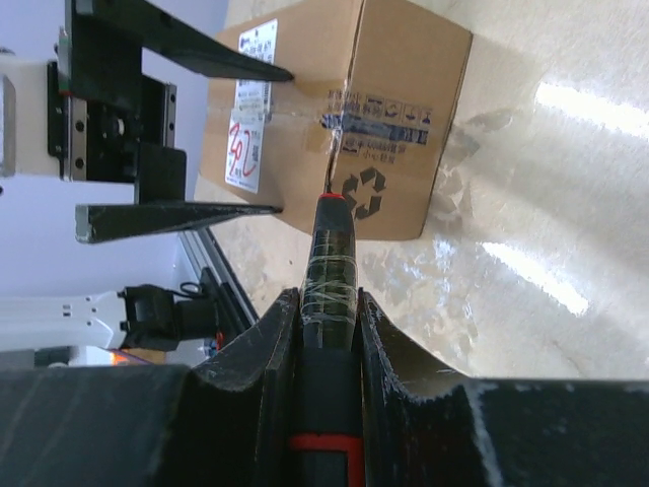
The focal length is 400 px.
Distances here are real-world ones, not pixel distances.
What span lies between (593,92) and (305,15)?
17.5 centimetres

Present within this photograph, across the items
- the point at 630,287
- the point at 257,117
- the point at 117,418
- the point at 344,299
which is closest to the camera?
the point at 117,418

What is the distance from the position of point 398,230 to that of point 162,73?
0.573 metres

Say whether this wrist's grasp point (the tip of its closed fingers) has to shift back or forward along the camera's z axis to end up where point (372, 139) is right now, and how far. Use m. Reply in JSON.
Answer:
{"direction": "forward", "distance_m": 0.093}

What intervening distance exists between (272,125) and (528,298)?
0.209 metres

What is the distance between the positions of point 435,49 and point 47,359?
2.789 feet

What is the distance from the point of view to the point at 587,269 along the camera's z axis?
0.206m

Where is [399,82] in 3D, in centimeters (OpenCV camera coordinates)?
(4.0, -10.0, 23.8)

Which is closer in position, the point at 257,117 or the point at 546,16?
the point at 546,16

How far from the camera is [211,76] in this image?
27.5 centimetres

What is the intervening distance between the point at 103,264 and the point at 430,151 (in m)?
0.760

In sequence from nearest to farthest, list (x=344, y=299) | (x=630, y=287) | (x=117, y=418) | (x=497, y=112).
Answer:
(x=117, y=418) < (x=344, y=299) < (x=630, y=287) < (x=497, y=112)

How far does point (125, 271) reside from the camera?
32.97 inches

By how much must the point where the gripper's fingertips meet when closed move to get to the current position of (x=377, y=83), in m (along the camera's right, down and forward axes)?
(0.028, -0.114, 0.081)

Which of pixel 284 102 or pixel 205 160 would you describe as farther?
pixel 205 160

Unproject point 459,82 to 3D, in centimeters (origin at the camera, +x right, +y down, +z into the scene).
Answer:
(8.5, -11.2, 26.6)

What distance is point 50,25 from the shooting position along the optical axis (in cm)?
56.3

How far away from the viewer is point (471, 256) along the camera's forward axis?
0.867 ft

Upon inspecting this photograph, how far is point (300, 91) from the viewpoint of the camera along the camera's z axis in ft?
0.857

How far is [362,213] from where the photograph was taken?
0.851ft

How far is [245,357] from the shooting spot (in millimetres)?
85

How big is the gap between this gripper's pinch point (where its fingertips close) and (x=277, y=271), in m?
0.347

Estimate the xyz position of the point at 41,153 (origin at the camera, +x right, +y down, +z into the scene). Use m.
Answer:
(-0.150, -0.049, 0.202)

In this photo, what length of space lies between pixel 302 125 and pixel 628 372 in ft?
0.739

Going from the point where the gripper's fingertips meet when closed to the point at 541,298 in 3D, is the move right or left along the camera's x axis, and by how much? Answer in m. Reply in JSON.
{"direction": "right", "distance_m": 0.120}

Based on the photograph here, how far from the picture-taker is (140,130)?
0.872ft

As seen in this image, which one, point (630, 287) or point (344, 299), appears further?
point (630, 287)
